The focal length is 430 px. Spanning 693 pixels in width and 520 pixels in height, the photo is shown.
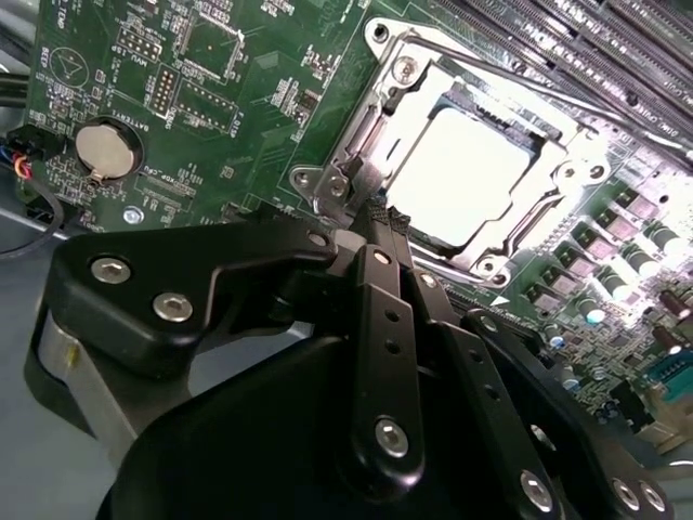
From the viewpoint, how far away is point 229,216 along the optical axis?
0.170 meters

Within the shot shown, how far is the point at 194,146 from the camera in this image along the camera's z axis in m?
0.155

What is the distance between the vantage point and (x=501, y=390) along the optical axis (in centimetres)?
8.6

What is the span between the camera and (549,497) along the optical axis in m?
0.065

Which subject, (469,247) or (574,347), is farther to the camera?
(574,347)

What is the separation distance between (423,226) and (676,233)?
10.0cm

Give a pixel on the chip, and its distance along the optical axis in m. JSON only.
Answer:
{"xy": [460, 179], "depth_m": 0.152}

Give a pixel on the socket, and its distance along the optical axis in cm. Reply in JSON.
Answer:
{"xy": [476, 163], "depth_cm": 14.9}

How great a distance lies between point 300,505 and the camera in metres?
0.057

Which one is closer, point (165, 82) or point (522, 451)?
point (522, 451)

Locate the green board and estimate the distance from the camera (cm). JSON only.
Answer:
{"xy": [218, 65], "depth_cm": 14.0}

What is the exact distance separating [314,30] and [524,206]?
0.315ft

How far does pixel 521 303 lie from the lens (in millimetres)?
192

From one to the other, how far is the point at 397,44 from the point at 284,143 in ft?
0.166

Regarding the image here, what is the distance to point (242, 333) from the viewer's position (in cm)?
10.2

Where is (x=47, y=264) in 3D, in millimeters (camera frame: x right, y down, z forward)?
(-110, 3, 157)

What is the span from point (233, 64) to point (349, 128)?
43 mm

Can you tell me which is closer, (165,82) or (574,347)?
(165,82)

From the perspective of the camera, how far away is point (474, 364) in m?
0.090

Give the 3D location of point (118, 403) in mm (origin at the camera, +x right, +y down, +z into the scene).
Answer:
(-34, 22, 64)
